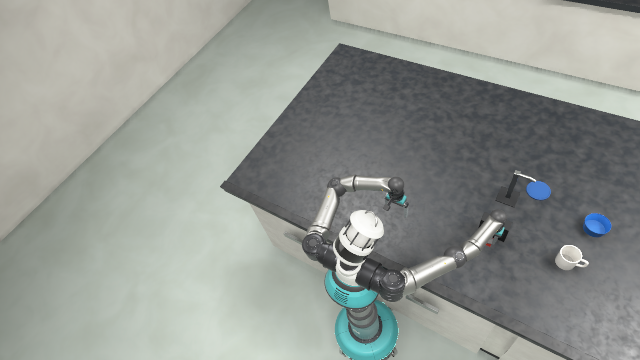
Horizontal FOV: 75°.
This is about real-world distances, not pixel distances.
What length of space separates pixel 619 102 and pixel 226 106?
347.7 centimetres

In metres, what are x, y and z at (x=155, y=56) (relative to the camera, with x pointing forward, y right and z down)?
(4.300, -1.694, -1.271)

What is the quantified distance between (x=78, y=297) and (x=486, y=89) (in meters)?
3.296

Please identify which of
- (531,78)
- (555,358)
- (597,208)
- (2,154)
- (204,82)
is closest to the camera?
(555,358)

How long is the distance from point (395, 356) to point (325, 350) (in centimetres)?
44.6

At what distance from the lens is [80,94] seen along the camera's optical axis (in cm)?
377.3

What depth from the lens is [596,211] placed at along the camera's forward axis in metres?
2.030

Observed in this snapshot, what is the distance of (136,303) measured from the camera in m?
3.104

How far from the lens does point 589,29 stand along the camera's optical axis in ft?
10.772

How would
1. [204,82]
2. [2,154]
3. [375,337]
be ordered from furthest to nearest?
[204,82] > [2,154] > [375,337]

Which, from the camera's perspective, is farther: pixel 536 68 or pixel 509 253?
pixel 536 68

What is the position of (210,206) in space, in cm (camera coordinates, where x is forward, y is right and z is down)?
(350.0, -91.7, 22.2)

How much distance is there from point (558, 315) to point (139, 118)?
13.053ft

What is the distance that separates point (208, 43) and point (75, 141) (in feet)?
5.974

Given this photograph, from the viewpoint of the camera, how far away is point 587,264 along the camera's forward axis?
1831 millimetres

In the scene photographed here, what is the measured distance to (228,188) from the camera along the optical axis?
2.453 m

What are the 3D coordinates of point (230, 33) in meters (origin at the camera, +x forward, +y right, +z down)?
(4.860, -1.041, -1.705)

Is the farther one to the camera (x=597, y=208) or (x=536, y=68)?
(x=536, y=68)

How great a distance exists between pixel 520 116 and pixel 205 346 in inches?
98.07

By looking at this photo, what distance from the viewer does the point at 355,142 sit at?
2512 millimetres

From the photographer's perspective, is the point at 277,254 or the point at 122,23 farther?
the point at 122,23

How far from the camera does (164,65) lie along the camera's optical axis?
14.551 feet

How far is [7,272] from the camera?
3447 mm
